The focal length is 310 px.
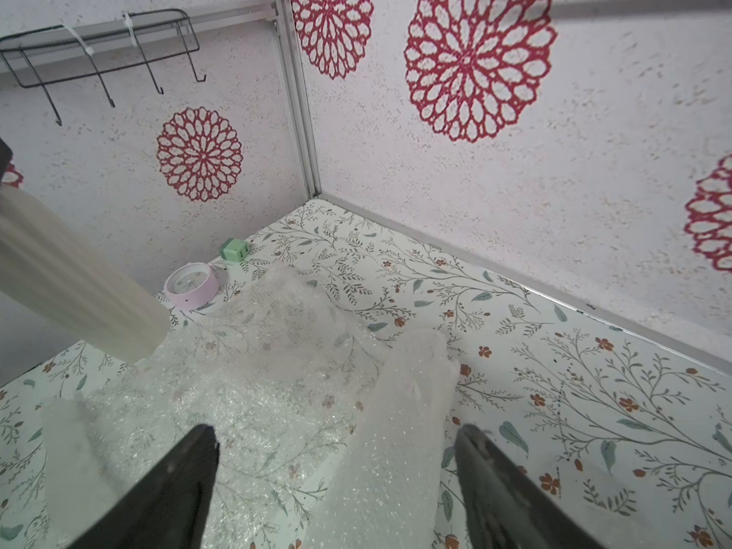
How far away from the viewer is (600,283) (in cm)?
48.7

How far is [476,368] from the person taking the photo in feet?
1.353

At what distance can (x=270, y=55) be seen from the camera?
603 millimetres

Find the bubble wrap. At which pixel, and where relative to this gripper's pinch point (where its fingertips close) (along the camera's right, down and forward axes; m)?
(280, 371), offset (-0.112, 0.077, 0.323)

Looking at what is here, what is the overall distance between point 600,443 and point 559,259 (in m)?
0.251

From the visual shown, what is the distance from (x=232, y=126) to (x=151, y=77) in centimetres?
15.6

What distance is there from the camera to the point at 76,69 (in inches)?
15.49

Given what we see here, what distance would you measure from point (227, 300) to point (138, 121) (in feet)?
1.048

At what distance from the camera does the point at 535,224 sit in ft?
1.645

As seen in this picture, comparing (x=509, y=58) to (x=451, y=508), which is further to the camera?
(x=509, y=58)

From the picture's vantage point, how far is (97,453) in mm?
349

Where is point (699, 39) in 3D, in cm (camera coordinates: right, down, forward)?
(30.7, -20.3, 31.4)

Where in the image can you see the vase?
[67,275]

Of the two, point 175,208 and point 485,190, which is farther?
point 175,208

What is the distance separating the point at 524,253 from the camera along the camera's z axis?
53.6cm

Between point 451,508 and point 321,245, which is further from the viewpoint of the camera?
point 321,245

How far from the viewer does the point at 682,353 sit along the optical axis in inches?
16.42

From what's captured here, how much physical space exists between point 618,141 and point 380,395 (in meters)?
0.389

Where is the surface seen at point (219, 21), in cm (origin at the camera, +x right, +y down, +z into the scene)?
(-24.6, -39.6, 48.4)
